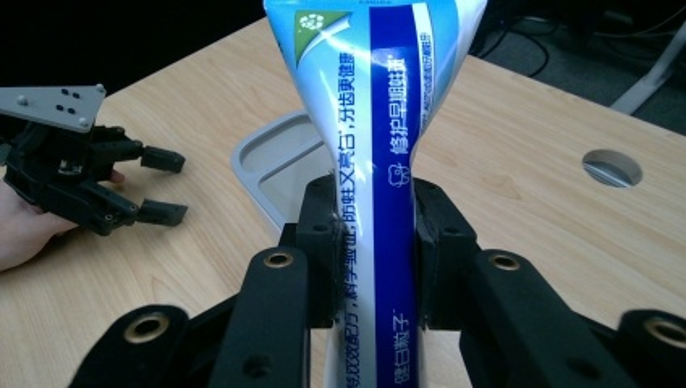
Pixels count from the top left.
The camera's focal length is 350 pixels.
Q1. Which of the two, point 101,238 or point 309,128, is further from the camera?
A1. point 101,238

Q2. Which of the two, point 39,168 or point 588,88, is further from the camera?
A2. point 588,88

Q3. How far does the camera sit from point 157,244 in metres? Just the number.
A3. 0.331

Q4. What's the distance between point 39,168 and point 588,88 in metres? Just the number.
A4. 1.675

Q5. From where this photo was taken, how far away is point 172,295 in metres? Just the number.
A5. 0.299

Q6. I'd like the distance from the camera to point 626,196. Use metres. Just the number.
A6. 0.312

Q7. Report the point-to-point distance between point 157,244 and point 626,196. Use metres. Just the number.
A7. 0.432

